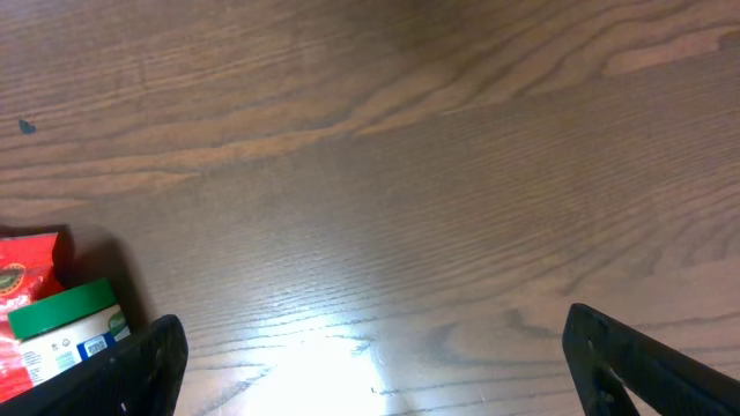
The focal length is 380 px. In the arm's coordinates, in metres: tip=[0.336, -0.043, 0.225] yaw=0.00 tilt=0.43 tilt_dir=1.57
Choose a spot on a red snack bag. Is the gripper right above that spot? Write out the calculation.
Red snack bag: pixel (29, 283)
Where the gripper would land: (368, 247)
Offset right in the picture ≈ -0.277 m
Offset up in the picture ≈ -0.029 m
Picture right, in the arm's axes = (cos(yaw), sin(yaw)) = (cos(0.00), sin(0.00)) = (1.000, 0.000)
Picture up, in the arm's axes = (-sin(yaw), cos(yaw)) = (0.000, 1.000)
Move = offset right × picture right + offset up × picture up = -0.277 × (1.000, 0.000) + (-0.029) × (0.000, 1.000) = (-0.277, -0.029) m
Goal = tip + move = (0.336, -0.043) + (-0.277, -0.029) = (0.059, -0.072) m
Length of the move = √((-0.277)² + (-0.029)²) = 0.279 m
Lined up (within 0.02 m)? 0.279 ≥ 0.02, so no
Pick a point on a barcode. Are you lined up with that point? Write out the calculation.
Barcode: pixel (63, 358)
Where the gripper would land: (368, 247)
Offset right in the picture ≈ -0.221 m
Offset up in the picture ≈ -0.076 m
Picture right, in the arm's axes = (cos(yaw), sin(yaw)) = (cos(0.00), sin(0.00)) = (1.000, 0.000)
Picture up, in the arm's axes = (-sin(yaw), cos(yaw)) = (0.000, 1.000)
Move = offset right × picture right + offset up × picture up = -0.221 × (1.000, 0.000) + (-0.076) × (0.000, 1.000) = (-0.221, -0.076) m
Goal = tip + move = (0.336, -0.043) + (-0.221, -0.076) = (0.115, -0.119) m
Length of the move = √((-0.221)² + (-0.076)²) = 0.234 m
Lined up (within 0.02 m)? 0.234 ≥ 0.02, so no
